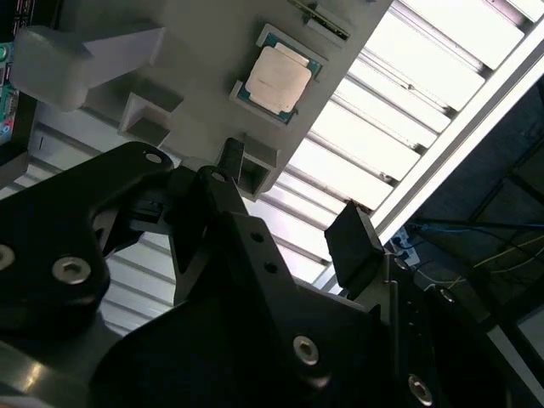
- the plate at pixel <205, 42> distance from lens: 26.5 cm
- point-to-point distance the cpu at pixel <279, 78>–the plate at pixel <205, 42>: 6.6 cm
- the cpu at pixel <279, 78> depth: 26.4 cm
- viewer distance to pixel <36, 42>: 14.2 cm
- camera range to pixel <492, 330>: 153.8 cm
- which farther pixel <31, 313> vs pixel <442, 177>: pixel <442, 177>
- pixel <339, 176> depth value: 32.9 cm
